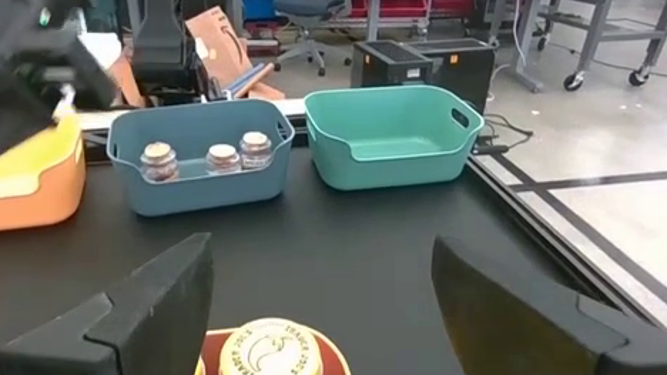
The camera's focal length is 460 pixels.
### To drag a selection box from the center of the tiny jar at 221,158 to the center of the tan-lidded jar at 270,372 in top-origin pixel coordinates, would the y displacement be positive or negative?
Positive.

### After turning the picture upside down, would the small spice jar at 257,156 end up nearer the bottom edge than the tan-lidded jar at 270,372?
Yes.

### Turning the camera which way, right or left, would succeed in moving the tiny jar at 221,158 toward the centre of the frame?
Left.

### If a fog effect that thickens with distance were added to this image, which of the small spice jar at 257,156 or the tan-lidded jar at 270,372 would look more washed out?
The small spice jar.

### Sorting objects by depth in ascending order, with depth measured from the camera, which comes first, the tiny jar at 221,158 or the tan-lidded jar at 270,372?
The tan-lidded jar.

